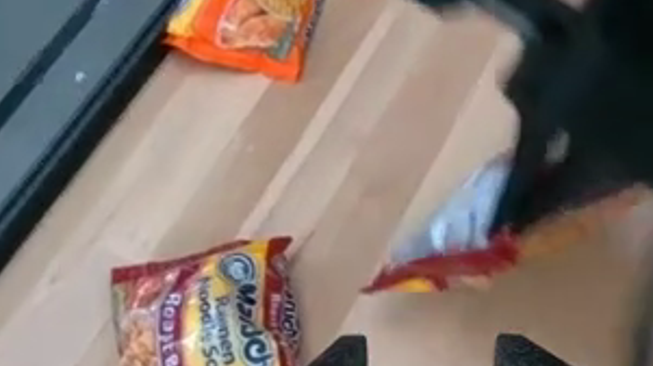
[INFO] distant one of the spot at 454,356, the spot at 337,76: The spot at 337,76
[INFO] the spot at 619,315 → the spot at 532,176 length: 131 mm
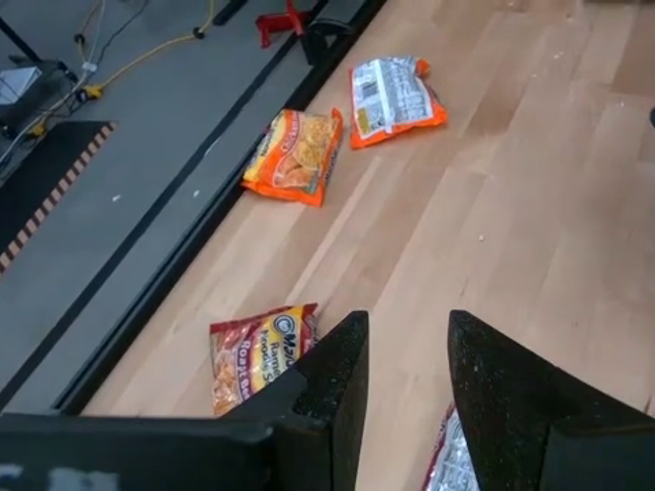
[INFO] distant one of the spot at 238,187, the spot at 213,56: The spot at 213,56
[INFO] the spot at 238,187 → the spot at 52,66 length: 2932 mm
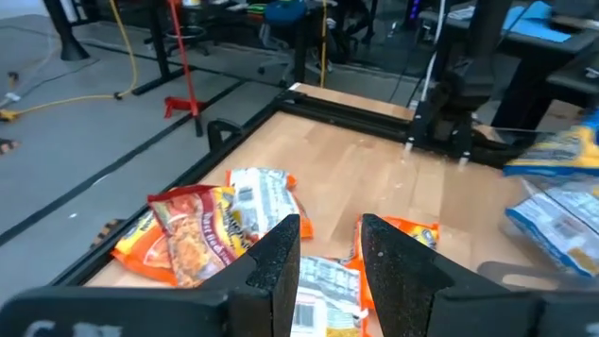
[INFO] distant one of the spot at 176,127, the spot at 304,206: The spot at 176,127
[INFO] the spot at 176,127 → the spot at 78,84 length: 1191 mm
